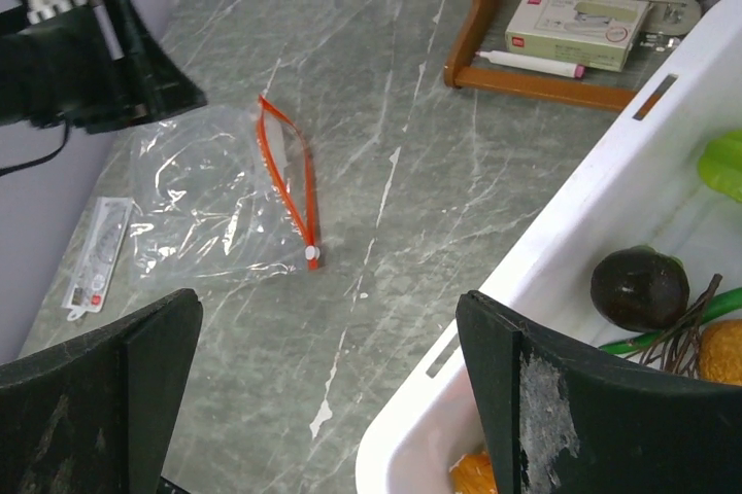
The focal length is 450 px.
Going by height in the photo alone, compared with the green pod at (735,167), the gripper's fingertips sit lower.
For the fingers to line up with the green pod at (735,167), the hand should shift 30.4 centimetres to the right.
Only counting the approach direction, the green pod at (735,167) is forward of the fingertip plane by 18.3 centimetres.
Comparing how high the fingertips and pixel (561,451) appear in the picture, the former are higher.
